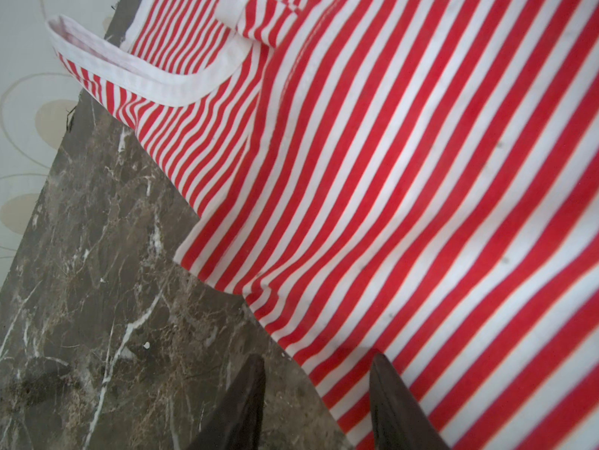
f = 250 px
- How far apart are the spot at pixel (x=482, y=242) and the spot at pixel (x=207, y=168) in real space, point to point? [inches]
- My estimate is 5.6 in.
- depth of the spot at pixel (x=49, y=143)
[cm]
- That's 29.8 cm.
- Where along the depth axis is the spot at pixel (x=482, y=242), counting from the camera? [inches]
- That's 3.0 in.
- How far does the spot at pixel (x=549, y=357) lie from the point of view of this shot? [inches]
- I'd say 2.6 in.
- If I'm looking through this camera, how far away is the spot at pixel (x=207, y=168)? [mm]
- Roughly 155 mm from the viewpoint.
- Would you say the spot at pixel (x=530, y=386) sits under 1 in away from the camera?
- no
